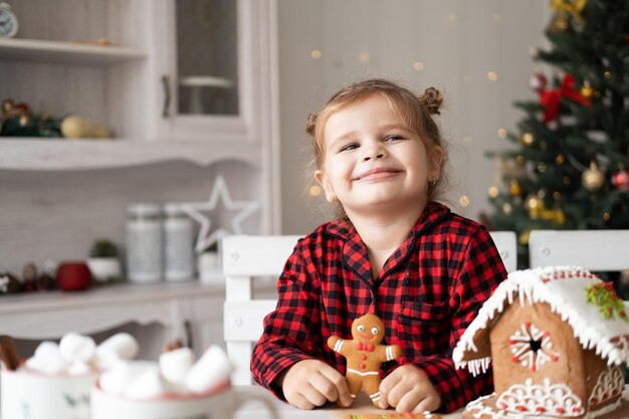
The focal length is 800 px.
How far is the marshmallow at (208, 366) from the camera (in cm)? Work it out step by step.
Opposite edges: (224, 350), (188, 391)
Actual size ≈ 3.3 cm
Size in the image = √((224 - 188)² + (391 - 350)²) = 55 px
Depth = focal length · actual size / size in the image = 800 · 3.3 / 55 = 48.0 cm
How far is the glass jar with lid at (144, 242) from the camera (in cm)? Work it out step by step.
Opposite edges: (144, 202), (144, 283)
Actual size ≈ 25.6 cm
Size in the image = 283 - 202 = 81 px
Depth = focal length · actual size / size in the image = 800 · 25.6 / 81 = 252.8 cm
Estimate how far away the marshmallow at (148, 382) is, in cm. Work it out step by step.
Opposite edges: (124, 388), (168, 388)
Actual size ≈ 2.6 cm
Size in the image = 168 - 124 = 44 px
Depth = focal length · actual size / size in the image = 800 · 2.6 / 44 = 47.3 cm
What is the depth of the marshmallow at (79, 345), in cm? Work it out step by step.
Opposite edges: (58, 346), (96, 346)
Actual size ≈ 2.6 cm
Size in the image = 96 - 58 = 38 px
Depth = focal length · actual size / size in the image = 800 · 2.6 / 38 = 54.7 cm
